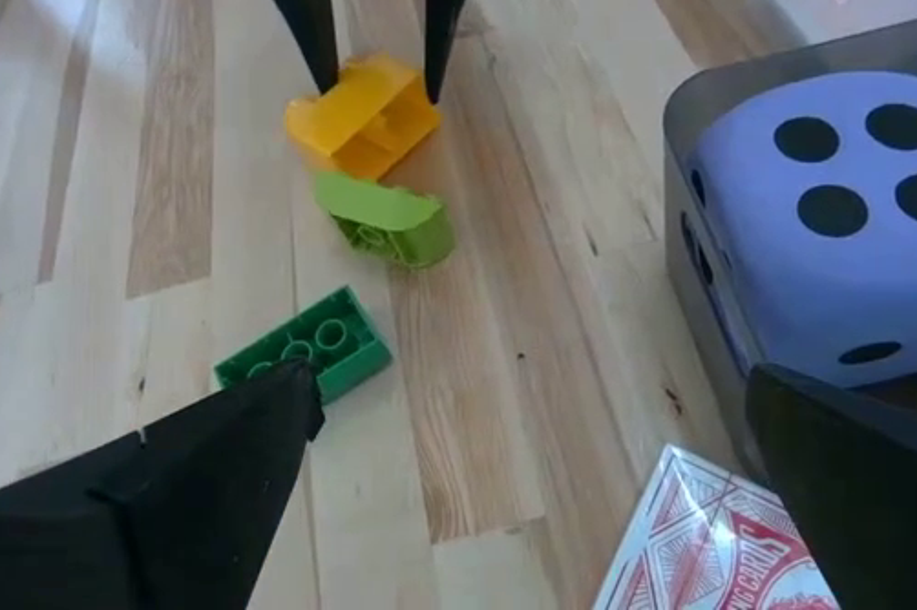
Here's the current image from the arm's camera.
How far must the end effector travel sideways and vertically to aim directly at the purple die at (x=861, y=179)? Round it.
The alignment correction needed for the purple die at (x=861, y=179) in the gripper's own frame is 4 inches right and 1 inch up.

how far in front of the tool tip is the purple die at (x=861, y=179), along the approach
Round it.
The along-axis distance from the fingertips to the purple die at (x=861, y=179) works out to 3 inches.

